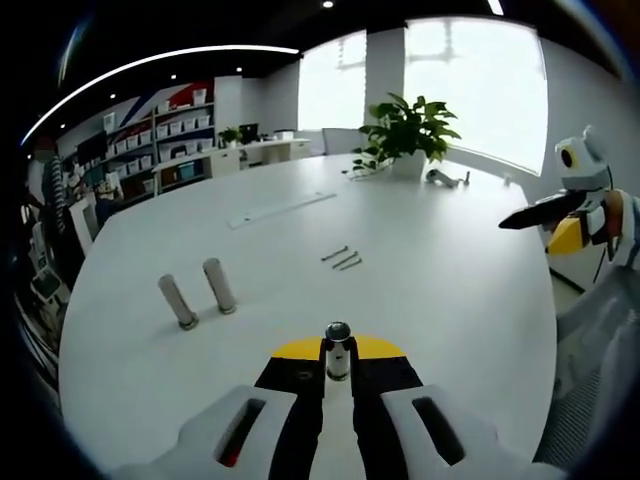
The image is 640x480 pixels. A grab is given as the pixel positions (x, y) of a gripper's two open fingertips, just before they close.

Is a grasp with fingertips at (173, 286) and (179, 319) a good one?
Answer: Yes

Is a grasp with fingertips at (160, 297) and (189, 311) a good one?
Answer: Yes

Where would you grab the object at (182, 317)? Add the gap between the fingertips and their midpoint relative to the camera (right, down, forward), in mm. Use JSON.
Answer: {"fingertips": [[162, 306], [190, 295]], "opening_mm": 38, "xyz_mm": [-170, 61, 174]}

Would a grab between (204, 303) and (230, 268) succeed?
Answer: Yes

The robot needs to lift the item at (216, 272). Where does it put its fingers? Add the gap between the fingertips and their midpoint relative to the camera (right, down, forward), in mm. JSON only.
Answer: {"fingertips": [[202, 291], [236, 278]], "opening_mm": 43, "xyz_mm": [-125, 44, 203]}

